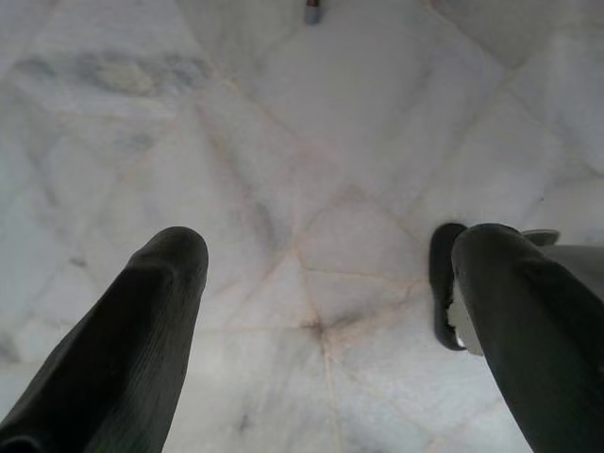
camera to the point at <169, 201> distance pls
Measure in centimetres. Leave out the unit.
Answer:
64.0
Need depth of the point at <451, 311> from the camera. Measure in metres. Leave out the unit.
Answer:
0.576
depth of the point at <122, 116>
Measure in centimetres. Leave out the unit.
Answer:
65.0
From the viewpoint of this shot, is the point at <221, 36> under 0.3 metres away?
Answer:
no
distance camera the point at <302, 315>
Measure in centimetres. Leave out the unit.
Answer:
61.5
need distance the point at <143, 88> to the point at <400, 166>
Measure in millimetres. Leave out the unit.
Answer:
444
